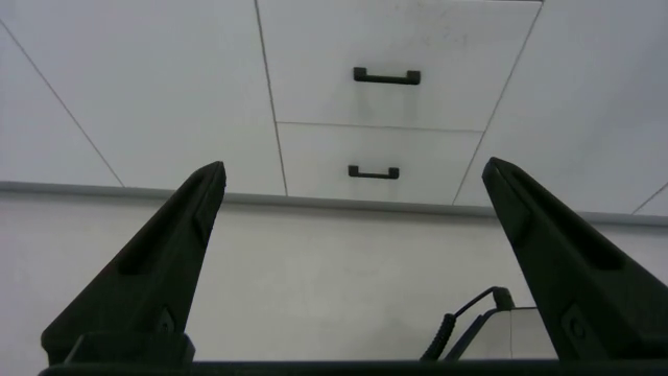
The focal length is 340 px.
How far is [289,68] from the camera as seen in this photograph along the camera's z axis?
491mm

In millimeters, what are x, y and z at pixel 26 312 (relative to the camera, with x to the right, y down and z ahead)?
(-598, 231, 657)

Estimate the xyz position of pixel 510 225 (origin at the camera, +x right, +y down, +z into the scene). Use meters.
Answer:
(0.059, 0.010, 0.113)

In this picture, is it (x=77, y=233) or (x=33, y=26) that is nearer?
(x=33, y=26)

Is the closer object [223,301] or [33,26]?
[33,26]

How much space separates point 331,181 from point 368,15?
0.320 m

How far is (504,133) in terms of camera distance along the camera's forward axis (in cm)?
55.9

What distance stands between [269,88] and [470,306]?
0.549 metres

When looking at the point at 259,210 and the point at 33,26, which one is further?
the point at 259,210

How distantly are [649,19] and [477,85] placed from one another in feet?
0.659

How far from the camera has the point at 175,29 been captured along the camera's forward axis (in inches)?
18.15

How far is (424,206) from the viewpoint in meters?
0.797

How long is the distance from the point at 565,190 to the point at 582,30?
33.7 cm

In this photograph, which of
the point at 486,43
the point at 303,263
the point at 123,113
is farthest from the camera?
the point at 303,263

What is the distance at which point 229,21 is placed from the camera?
448mm

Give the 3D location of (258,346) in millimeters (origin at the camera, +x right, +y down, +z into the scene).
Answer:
(-139, 280, 623)

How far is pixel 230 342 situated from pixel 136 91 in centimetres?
46.3

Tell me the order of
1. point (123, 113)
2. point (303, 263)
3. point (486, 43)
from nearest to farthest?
point (486, 43)
point (123, 113)
point (303, 263)

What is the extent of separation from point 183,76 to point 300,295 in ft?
1.466

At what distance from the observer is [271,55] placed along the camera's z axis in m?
0.479

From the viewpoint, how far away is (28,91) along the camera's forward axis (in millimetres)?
562

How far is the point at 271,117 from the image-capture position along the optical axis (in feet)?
1.841

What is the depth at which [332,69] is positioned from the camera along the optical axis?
0.488 meters
